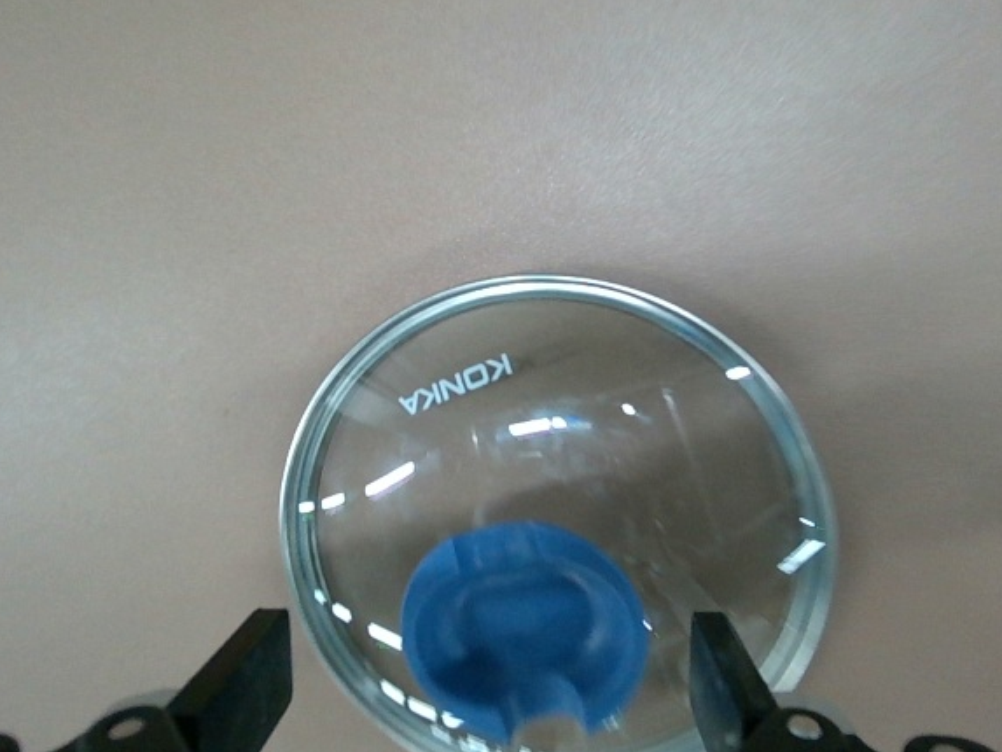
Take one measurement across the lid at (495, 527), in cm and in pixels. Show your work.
True size ≈ 17.3 cm
Edge pixels: (282, 527), (833, 527)
Size in the image = 833 − 282 = 551 px
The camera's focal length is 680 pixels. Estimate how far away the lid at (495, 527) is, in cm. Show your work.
Depth = focal length × true size / size in the image = 680 × 17.3 / 551 = 21.4 cm
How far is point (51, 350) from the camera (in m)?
0.225
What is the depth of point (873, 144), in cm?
18.1
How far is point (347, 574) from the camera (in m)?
0.224
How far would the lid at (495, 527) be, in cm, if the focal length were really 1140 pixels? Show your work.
Depth = focal length × true size / size in the image = 1140 × 17.3 / 551 = 35.8 cm
